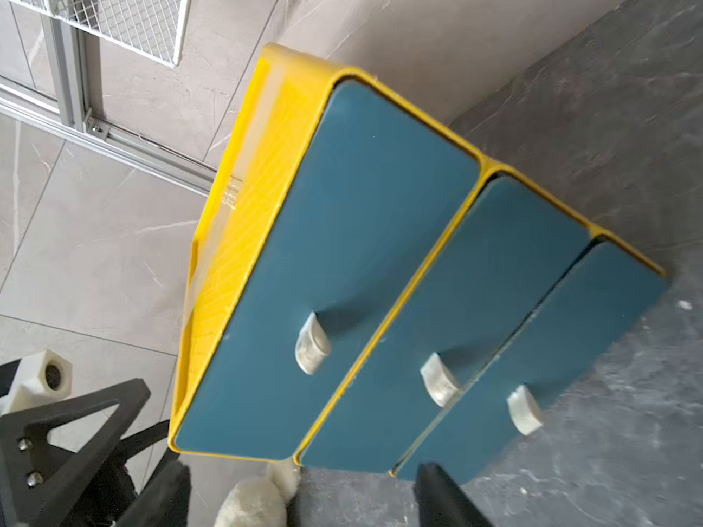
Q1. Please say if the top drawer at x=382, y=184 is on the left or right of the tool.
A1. Confirmed: right.

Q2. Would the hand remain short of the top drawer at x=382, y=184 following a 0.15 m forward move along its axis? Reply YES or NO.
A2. NO

